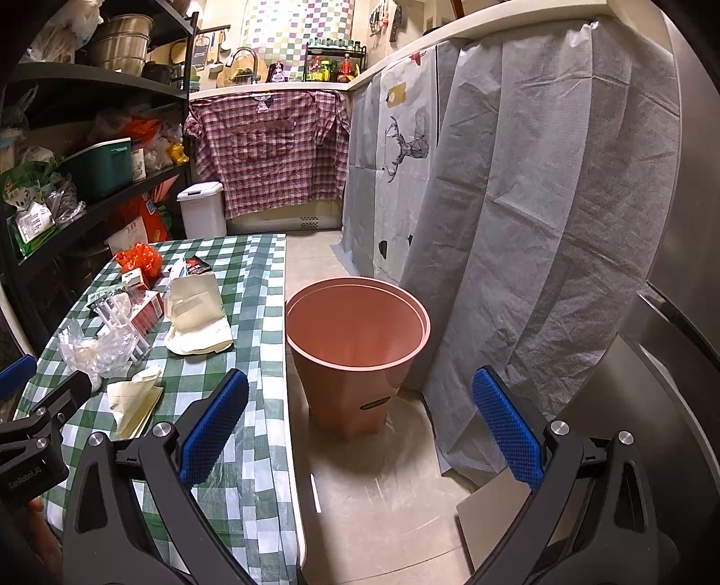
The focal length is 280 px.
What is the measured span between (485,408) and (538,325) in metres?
0.250

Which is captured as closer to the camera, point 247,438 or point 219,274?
point 247,438

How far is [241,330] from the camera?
1.165ft

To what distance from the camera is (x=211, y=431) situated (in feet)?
0.242

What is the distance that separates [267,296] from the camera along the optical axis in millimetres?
428

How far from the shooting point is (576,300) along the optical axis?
23.6cm

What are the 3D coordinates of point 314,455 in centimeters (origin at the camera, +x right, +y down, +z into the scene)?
(-9.5, 33.7, 50.8)

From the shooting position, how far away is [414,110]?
521 millimetres

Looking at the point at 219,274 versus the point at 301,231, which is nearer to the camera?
the point at 219,274

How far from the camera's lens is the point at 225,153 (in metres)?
1.104

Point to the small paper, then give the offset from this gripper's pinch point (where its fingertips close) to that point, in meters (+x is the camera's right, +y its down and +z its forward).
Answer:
[133,401], offset (-0.233, 0.072, 0.067)

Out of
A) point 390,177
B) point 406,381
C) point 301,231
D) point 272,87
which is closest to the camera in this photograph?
point 406,381

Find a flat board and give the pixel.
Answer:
[495,518]

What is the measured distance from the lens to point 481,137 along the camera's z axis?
361 mm

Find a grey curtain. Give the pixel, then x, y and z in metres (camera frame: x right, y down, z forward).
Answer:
[518,225], at (0.212, -0.093, 0.319)

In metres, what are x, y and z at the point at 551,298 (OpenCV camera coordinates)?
(0.221, 0.003, 0.263)

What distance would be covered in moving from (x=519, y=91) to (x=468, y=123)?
11.9cm

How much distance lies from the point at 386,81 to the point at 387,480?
987mm

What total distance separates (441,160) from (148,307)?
1.750 feet

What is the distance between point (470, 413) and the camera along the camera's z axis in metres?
0.414

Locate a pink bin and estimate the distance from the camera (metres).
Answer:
(356, 342), 0.619 metres
